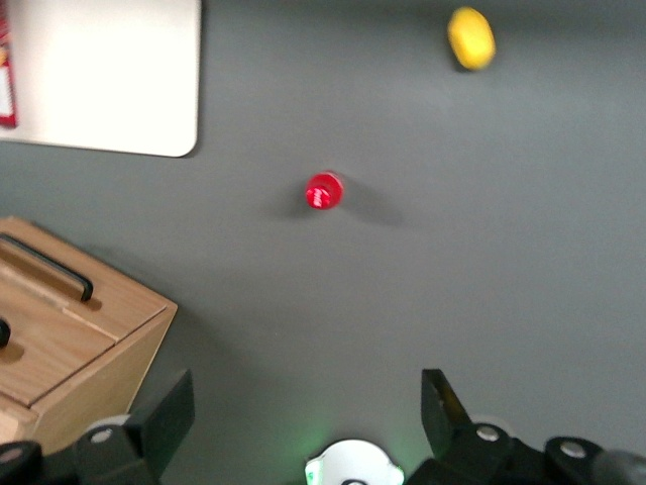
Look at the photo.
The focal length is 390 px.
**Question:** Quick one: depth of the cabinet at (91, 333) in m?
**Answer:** roughly 0.540 meters

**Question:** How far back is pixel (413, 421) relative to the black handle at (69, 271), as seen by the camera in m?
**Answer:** roughly 0.148 meters

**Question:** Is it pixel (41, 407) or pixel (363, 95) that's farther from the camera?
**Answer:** pixel (363, 95)

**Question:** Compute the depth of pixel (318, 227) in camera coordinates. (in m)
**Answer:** roughly 0.668 meters

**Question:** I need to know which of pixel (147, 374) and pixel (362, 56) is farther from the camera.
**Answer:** pixel (147, 374)

